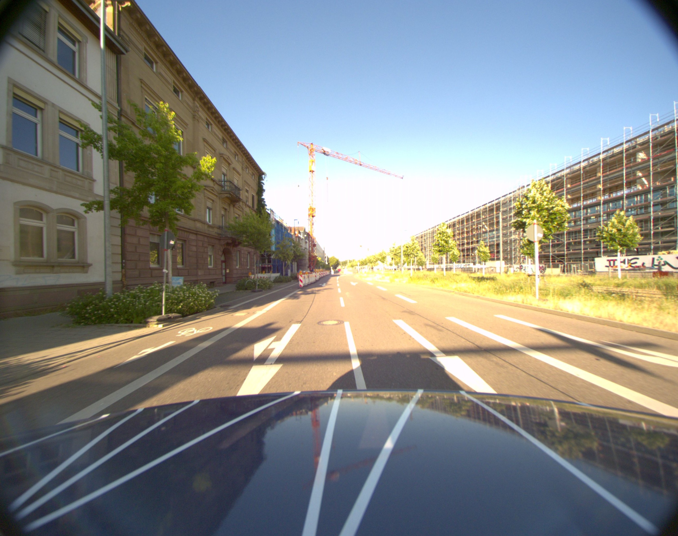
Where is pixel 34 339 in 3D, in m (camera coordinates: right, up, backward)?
(-7.58, -1.70, -5.90)

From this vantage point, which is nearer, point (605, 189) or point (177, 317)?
point (177, 317)

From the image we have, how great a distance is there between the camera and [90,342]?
5.80m

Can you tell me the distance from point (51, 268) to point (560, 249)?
6791 cm

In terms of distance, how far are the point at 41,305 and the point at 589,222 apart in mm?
64479

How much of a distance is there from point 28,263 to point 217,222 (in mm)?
13093

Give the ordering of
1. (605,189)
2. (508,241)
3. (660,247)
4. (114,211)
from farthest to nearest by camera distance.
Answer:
(508,241)
(605,189)
(660,247)
(114,211)

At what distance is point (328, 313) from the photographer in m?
9.07

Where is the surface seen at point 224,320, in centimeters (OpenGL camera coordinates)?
(-416, -180, -854)

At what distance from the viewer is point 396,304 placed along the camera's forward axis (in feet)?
35.6

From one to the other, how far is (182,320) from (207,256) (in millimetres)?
11919

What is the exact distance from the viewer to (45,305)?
335 inches

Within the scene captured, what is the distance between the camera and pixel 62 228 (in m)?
9.29

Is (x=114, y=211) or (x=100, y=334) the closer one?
(x=100, y=334)

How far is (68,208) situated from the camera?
30.6 feet

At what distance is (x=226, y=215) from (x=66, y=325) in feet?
57.2

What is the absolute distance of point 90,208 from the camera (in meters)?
8.17

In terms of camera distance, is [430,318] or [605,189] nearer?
[430,318]

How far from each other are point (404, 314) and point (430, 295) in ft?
18.4

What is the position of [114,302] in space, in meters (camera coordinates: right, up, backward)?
(-6.82, -0.97, -7.19)

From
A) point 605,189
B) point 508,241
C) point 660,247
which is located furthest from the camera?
point 508,241

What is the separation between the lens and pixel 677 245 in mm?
31380

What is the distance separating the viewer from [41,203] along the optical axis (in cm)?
849
